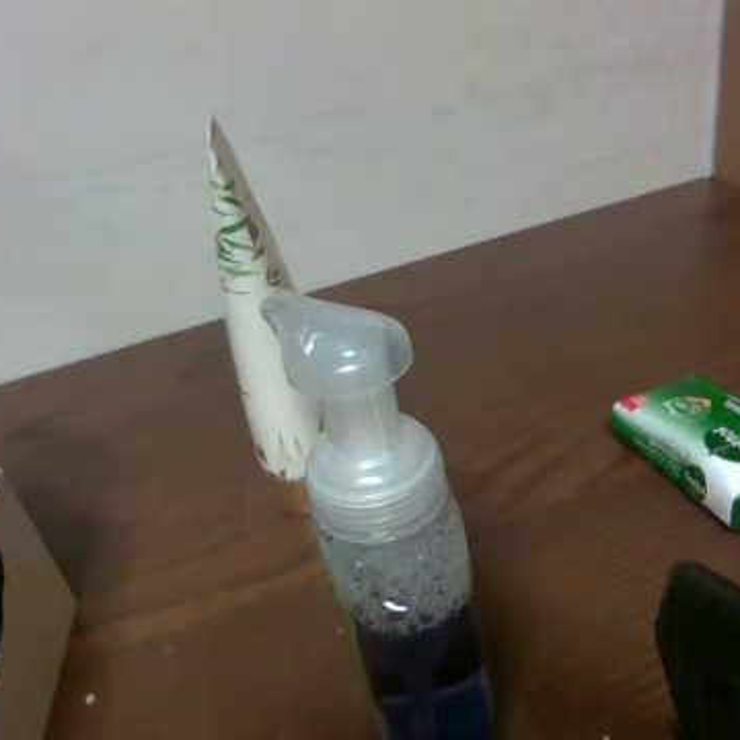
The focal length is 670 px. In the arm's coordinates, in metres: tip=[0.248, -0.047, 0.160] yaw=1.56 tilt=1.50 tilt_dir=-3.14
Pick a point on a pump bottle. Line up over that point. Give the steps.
Pump bottle: at (385, 537)
Spot straight below the gripper: below the image
Error right in the image ~ 0.002 m
Error up in the image ~ 0.070 m
Image right, in the arm's axes = (cos(yaw), sin(yaw)) = (cos(1.56), sin(1.56)) = (0.011, 1.000)
Image up, in the arm's axes = (-sin(yaw), cos(yaw)) = (-1.000, 0.011)
Move = error right * image right + error up * image up = 0.002 * (0.011, 1.000) + 0.070 * (-1.000, 0.011) = (-0.070, 0.003) m
Target = tip + move = (0.248, -0.047) + (-0.070, 0.003) = (0.178, -0.044) m
Length of the move = sqrt((-0.070)**2 + 0.003**2) = 0.070 m
Lined up before moving (within 0.02 m)? 0.070 >= 0.02, so no
